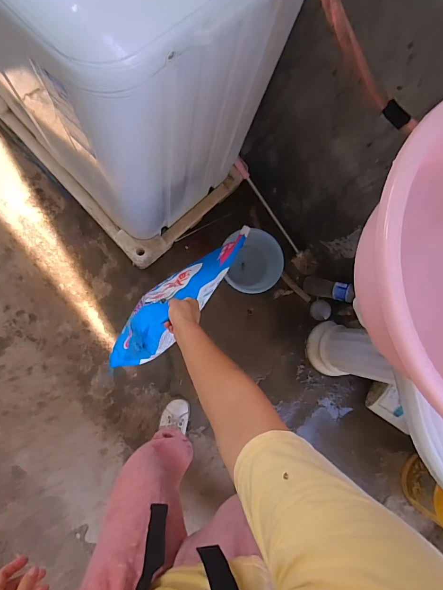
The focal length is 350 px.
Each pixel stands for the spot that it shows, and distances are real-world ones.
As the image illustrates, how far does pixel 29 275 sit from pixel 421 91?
1.14 m

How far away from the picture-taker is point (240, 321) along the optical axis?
1.24m

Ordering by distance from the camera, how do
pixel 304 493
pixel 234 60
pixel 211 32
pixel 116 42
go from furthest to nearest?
1. pixel 234 60
2. pixel 211 32
3. pixel 116 42
4. pixel 304 493

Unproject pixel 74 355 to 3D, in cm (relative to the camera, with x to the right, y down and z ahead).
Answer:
(-48.6, 20.2, 113.7)

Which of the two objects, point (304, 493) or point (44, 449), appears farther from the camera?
point (44, 449)

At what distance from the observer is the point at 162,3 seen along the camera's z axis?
1.332ft

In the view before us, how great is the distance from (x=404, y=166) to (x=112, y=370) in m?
1.03

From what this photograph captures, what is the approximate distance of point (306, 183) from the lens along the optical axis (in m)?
1.02

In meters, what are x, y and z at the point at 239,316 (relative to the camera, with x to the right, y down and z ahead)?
(0.062, 0.079, 1.242)

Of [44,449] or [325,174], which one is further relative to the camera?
[44,449]

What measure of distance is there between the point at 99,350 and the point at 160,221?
483 mm

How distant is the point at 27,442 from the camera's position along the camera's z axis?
1082 millimetres

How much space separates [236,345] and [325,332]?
11.83 inches

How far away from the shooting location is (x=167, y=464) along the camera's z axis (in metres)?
0.89

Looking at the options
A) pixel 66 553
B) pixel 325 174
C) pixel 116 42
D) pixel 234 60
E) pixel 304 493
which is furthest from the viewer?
pixel 66 553

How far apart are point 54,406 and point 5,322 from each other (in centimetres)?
31.7

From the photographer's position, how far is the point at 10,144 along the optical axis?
116.6cm

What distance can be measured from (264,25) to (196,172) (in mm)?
374

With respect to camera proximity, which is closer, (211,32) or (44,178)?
(211,32)

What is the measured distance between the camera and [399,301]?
33.1 centimetres

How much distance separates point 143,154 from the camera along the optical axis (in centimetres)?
63.2

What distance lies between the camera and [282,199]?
3.737 feet

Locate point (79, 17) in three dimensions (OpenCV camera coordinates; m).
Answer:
(-0.158, -0.306, 0.389)
